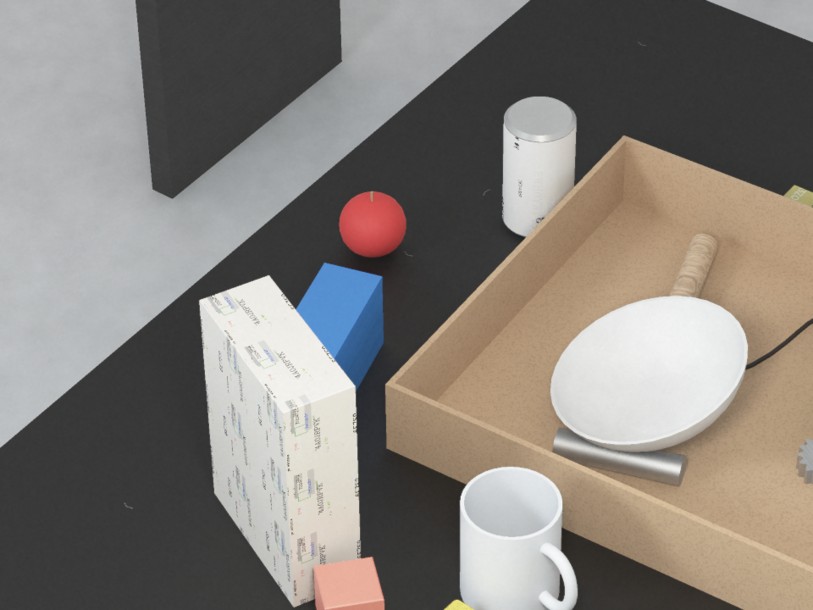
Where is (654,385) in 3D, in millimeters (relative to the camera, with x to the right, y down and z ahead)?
(212, 68, 2453)

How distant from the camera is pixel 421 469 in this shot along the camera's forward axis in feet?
8.001

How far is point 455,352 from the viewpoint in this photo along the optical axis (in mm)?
2494

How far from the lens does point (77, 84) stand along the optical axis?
4369 mm

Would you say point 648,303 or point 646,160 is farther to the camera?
point 646,160

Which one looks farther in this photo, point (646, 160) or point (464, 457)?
point (646, 160)

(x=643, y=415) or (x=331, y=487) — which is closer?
(x=331, y=487)

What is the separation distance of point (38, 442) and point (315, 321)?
0.260 meters

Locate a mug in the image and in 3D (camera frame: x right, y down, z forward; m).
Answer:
(513, 543), at (0.084, 0.186, 2.243)

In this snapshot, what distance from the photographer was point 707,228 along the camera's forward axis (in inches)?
104.65

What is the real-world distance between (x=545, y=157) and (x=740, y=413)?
302 millimetres

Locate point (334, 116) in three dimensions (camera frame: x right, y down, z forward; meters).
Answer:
(-0.108, -0.282, 4.301)

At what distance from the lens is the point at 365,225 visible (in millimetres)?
2609

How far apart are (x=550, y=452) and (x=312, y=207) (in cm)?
46.3

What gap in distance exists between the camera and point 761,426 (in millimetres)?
2469

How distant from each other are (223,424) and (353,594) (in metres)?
0.179

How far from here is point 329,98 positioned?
4.334m

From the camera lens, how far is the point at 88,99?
14.238 ft

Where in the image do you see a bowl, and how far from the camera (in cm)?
(650, 374), 246.4 cm
